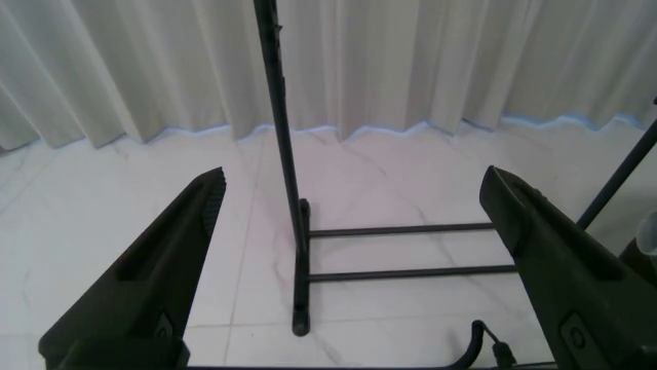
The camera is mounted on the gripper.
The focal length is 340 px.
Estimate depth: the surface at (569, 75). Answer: About 1208 mm
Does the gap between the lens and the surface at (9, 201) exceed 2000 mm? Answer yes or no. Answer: No
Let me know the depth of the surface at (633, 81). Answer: About 1208 mm
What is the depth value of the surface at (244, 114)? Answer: About 1271 mm
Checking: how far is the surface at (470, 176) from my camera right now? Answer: About 1133 mm
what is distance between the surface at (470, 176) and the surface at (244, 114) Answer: About 855 mm
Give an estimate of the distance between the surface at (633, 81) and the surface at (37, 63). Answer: About 2101 mm
